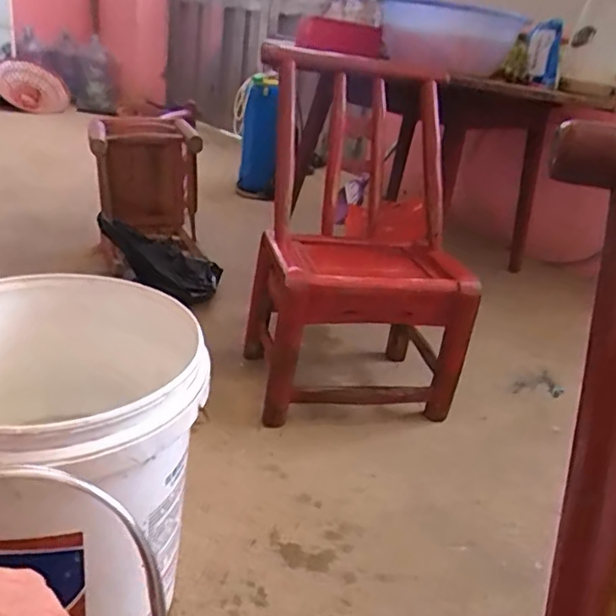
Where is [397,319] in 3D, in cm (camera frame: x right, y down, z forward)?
(16.6, 2.1, 107.6)

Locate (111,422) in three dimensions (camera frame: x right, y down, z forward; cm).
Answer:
(-16.4, 9.6, 48.3)

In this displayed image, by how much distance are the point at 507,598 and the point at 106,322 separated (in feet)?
2.14

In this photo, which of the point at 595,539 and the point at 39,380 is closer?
the point at 595,539

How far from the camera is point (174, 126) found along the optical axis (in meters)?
1.67

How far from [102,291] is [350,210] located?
1.40 m

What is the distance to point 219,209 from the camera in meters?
2.28

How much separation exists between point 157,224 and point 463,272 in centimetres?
105.6

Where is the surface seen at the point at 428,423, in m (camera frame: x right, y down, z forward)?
(0.239, 0.229, 1.148)

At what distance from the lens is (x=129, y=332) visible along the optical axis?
2.394ft

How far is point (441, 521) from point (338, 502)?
167 millimetres

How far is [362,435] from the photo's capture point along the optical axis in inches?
43.01

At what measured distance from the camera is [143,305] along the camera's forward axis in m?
0.72

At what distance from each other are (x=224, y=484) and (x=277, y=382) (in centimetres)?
23.2

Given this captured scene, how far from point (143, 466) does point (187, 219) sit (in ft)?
4.54

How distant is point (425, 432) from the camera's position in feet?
3.68

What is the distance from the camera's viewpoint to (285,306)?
3.625 ft

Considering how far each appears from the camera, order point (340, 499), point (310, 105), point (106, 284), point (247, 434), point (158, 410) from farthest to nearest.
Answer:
point (310, 105), point (247, 434), point (340, 499), point (106, 284), point (158, 410)

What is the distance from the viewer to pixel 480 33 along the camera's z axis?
3.927ft

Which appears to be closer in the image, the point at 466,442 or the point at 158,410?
the point at 158,410

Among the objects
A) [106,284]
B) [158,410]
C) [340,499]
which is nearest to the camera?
[158,410]

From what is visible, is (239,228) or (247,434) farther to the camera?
(239,228)

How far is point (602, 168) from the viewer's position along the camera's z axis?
1.065ft
